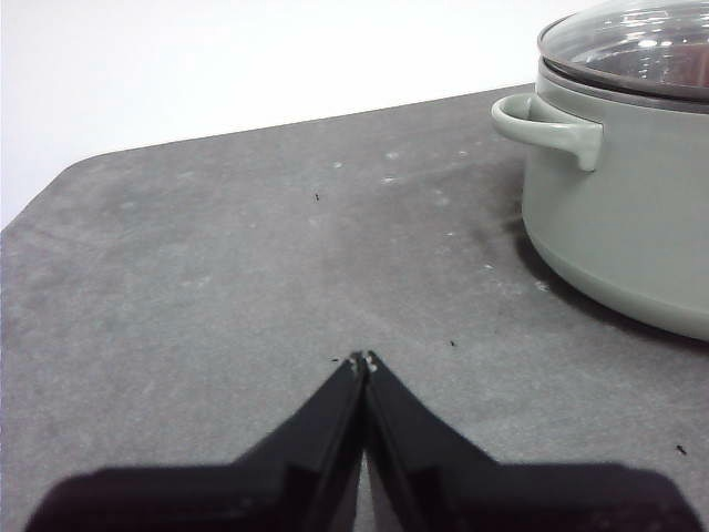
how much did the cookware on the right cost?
Can't tell from the photo.
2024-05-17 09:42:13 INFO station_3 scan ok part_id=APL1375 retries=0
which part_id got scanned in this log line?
APL1375
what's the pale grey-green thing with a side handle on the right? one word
Pot
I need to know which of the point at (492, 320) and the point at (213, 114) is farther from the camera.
the point at (213, 114)
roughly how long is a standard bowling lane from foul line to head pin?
60 feet, about 18.3 m
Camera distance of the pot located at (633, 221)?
25.9 cm
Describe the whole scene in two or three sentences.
A grey, slightly speckled surface fills most of the view, with a plain white background behind it. A pale grey-green pot with a clear lid sits at the right, partly cut off by the frame. Dark gripper fingers come in from the bottom edge, and a few tiny dark specks are scattered on the surface.
